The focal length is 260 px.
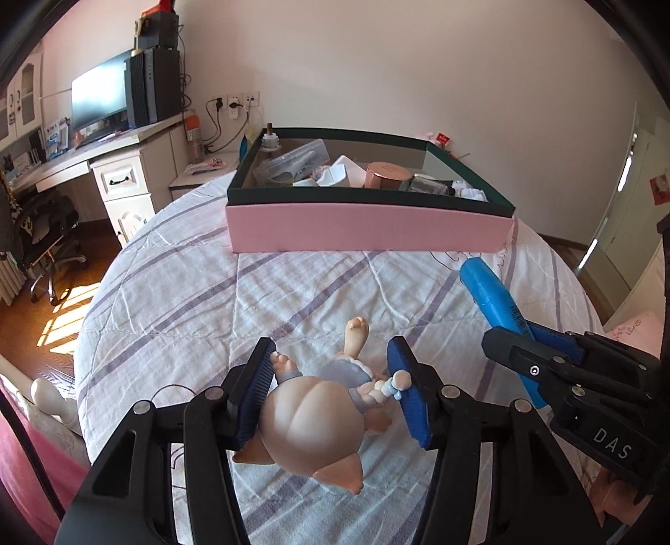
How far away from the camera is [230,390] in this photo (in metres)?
0.078

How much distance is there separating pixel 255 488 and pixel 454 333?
15.8 centimetres

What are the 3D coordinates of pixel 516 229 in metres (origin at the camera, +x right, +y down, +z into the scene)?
(0.268, -0.067, 0.294)

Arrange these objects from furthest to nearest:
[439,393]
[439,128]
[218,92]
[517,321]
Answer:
[439,128], [218,92], [517,321], [439,393]

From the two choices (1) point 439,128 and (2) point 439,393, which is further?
(1) point 439,128

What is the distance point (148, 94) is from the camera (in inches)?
26.90

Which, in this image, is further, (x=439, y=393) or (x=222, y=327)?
(x=222, y=327)

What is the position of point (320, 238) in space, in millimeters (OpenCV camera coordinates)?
(-7, -32, 214)

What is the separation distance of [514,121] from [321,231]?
5.910ft

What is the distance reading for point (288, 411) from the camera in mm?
73

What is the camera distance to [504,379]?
0.449ft

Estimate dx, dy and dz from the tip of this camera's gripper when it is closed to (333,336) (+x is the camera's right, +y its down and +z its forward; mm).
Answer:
(3, 3, 27)

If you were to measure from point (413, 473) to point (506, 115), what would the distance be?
6.065ft

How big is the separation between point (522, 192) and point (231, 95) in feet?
6.724

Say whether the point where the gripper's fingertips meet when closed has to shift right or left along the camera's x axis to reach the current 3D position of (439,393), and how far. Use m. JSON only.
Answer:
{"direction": "right", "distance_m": 0.037}

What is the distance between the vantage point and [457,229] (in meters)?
0.221

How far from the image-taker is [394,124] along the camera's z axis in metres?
1.201

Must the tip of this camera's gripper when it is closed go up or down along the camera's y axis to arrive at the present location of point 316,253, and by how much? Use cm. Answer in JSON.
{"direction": "up", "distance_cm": 5.4}

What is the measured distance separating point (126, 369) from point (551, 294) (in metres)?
0.379

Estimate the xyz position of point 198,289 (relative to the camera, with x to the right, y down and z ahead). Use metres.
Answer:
(-0.098, 0.010, 0.175)

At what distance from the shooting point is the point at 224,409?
7.2 cm

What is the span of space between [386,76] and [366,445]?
146.1 centimetres

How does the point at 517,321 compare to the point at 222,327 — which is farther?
the point at 222,327

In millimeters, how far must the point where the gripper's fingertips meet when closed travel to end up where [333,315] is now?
41

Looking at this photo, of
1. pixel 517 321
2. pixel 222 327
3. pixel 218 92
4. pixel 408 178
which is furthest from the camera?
pixel 218 92

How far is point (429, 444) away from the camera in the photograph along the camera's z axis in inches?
2.39

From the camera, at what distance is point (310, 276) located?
197 mm
